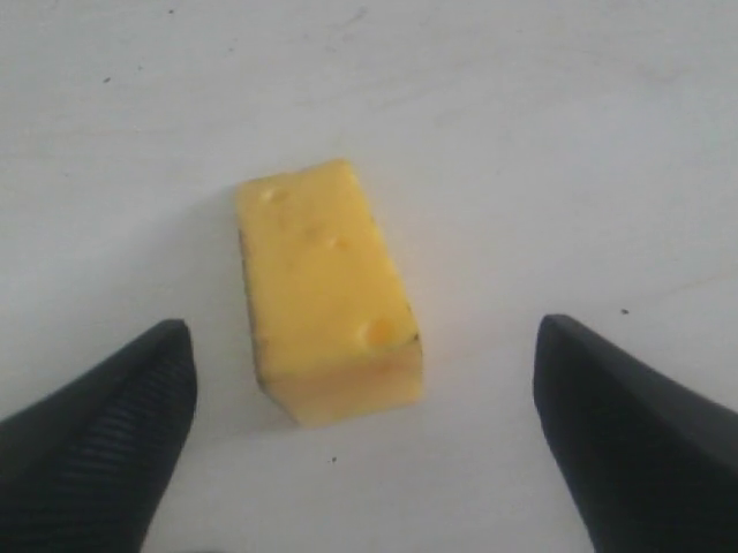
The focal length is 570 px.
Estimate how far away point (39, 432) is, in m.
0.075
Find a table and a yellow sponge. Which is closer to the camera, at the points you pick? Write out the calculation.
Table: pixel (542, 128), depth ≈ 16.7 cm
Yellow sponge: pixel (329, 294), depth ≈ 12.1 cm
Depths: 12.1 < 16.7
Closer: yellow sponge
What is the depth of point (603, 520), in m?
0.086
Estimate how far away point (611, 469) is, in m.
0.083
